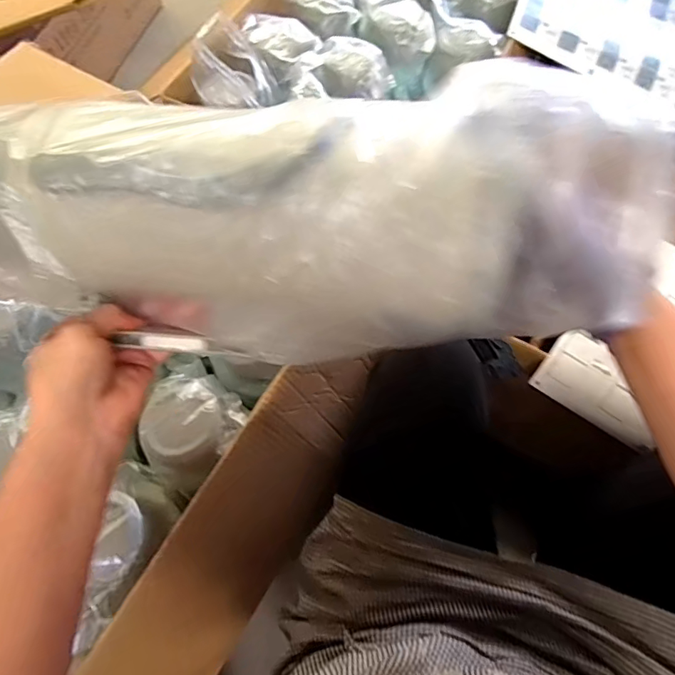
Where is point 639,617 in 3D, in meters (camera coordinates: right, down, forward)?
(0.262, 0.242, 0.399)

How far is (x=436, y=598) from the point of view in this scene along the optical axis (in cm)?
42.5

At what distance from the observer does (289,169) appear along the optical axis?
0.910 ft

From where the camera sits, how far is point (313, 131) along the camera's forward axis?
278 mm

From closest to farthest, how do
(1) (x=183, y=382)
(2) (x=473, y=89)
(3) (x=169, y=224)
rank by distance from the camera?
(2) (x=473, y=89), (3) (x=169, y=224), (1) (x=183, y=382)

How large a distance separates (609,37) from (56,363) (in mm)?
937

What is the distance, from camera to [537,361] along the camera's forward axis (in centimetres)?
60.0

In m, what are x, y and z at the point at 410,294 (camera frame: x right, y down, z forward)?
(0.046, -0.026, 0.290)

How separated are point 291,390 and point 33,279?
11.63 inches

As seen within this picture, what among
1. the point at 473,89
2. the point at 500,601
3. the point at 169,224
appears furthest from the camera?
the point at 500,601

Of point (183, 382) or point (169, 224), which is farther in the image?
point (183, 382)

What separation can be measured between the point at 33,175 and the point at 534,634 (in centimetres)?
50.5

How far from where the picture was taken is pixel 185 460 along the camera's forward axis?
527 millimetres

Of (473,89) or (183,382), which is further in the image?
(183,382)

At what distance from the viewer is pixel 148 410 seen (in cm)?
54.8

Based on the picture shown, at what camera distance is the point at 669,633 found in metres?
0.39

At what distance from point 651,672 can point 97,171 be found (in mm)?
551

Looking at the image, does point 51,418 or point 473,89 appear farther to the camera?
point 51,418

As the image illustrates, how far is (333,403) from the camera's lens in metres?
0.64

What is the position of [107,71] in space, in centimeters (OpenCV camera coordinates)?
(-61.4, -72.1, 133.0)

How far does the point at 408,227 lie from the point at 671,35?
0.89 metres

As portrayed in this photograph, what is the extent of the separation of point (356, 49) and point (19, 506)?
77.1cm

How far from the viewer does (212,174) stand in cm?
27.8
